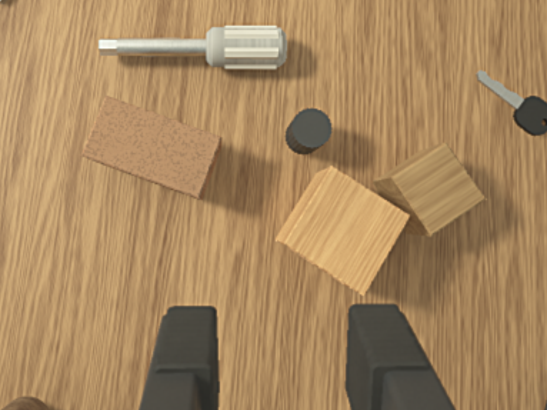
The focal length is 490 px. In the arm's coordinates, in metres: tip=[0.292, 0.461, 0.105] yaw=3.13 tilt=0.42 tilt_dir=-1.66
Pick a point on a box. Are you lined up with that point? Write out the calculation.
Box: at (153, 147)
Where the gripper would land: (247, 269)
Offset right in the image ≈ -0.047 m
Offset up in the image ≈ 0.062 m
Image right, in the arm's axes = (cos(yaw), sin(yaw)) = (cos(3.13), sin(3.13)) = (-1.000, 0.012)
Image up, in the arm's axes = (-sin(yaw), cos(yaw)) = (-0.012, -1.000)
Move = offset right * image right + offset up * image up = -0.047 * (-1.000, 0.012) + 0.062 * (-0.012, -1.000) = (0.046, -0.063) m
Goal = tip + move = (0.292, 0.461) + (0.046, -0.063) = (0.338, 0.398) m
Distance to move = sqrt(0.046^2 + (-0.063)^2) = 0.078 m
Lined up (within 0.02 m)? 0.078 >= 0.02, so no
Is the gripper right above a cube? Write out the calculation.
Cube: at (430, 189)
Where the gripper would land: (247, 269)
Offset right in the image ≈ 0.089 m
Offset up in the image ≈ 0.040 m
Image right, in the arm's axes = (cos(yaw), sin(yaw)) = (cos(3.13), sin(3.13)) = (-1.000, 0.012)
Image up, in the arm's axes = (-sin(yaw), cos(yaw)) = (-0.012, -1.000)
Move = offset right * image right + offset up * image up = 0.089 * (-1.000, 0.012) + 0.040 * (-0.012, -1.000) = (-0.089, -0.039) m
Goal = tip + move = (0.292, 0.461) + (-0.089, -0.039) = (0.203, 0.422) m
Distance to move = sqrt((-0.089)^2 + (-0.039)^2) = 0.097 m
Lined up (within 0.02 m)? 0.097 >= 0.02, so no
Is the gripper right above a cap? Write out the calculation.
Cap: at (307, 132)
Where the gripper would land: (247, 269)
Offset right in the image ≈ 0.030 m
Offset up in the image ≈ 0.070 m
Image right, in the arm's axes = (cos(yaw), sin(yaw)) = (cos(3.13), sin(3.13)) = (-1.000, 0.012)
Image up, in the arm's axes = (-sin(yaw), cos(yaw)) = (-0.012, -1.000)
Move = offset right * image right + offset up * image up = 0.030 * (-1.000, 0.012) + 0.070 * (-0.012, -1.000) = (-0.031, -0.070) m
Goal = tip + move = (0.292, 0.461) + (-0.031, -0.070) = (0.261, 0.391) m
Distance to move = sqrt((-0.031)^2 + (-0.070)^2) = 0.077 m
Lined up (within 0.02 m)? 0.077 >= 0.02, so no
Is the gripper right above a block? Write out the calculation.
Block: at (343, 229)
Where the gripper would land: (247, 269)
Offset right in the image ≈ 0.043 m
Offset up in the image ≈ 0.022 m
Image right, in the arm's axes = (cos(yaw), sin(yaw)) = (cos(3.13), sin(3.13)) = (-1.000, 0.012)
Image up, in the arm's axes = (-sin(yaw), cos(yaw)) = (-0.012, -1.000)
Move = offset right * image right + offset up * image up = 0.043 * (-1.000, 0.012) + 0.022 * (-0.012, -1.000) = (-0.043, -0.021) m
Goal = tip + move = (0.292, 0.461) + (-0.043, -0.021) = (0.249, 0.440) m
Distance to move = sqrt((-0.043)^2 + (-0.021)^2) = 0.048 m
Lined up (within 0.02 m)? 0.048 >= 0.02, so no
